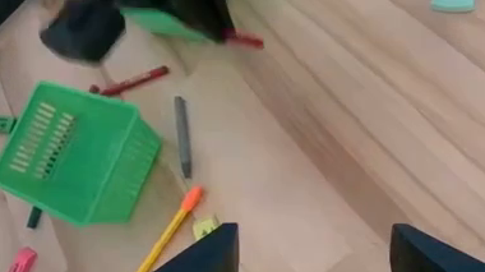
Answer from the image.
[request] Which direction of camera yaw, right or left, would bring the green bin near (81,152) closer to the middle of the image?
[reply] left
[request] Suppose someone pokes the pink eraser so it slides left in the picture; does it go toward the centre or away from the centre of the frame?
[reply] away from the centre
